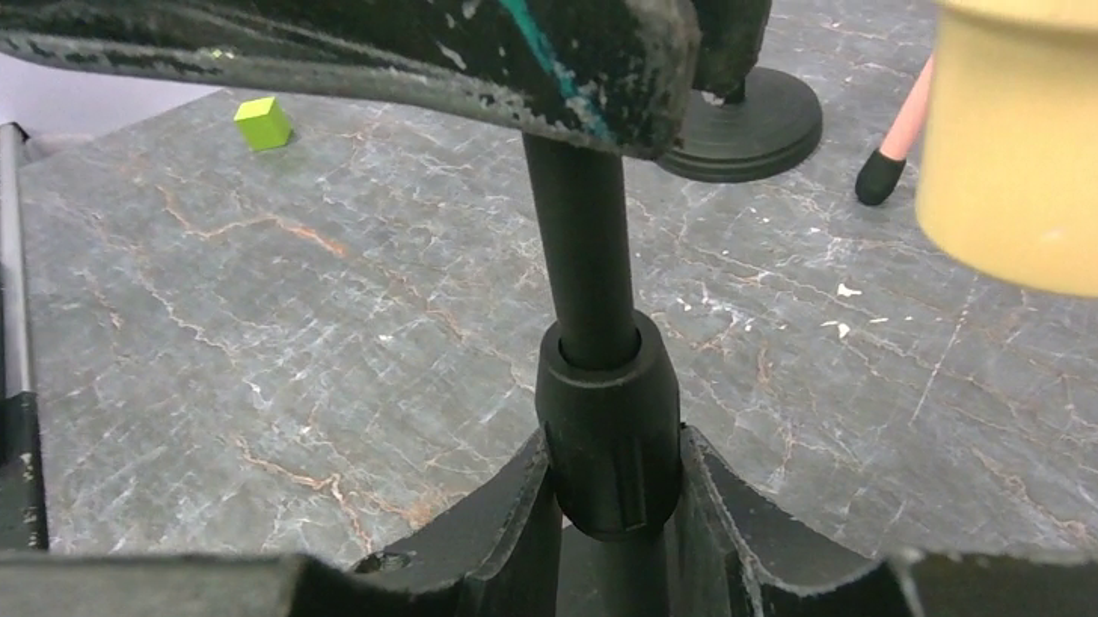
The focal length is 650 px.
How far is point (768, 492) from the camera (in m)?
0.249
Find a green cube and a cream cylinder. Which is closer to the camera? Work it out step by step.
Green cube: at (263, 121), depth: about 44.9 cm
Cream cylinder: at (1092, 180), depth: about 4.6 cm
Compare the depths: 4.6 < 44.9
Closer: cream cylinder
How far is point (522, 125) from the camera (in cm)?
6.3
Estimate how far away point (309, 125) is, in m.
0.476
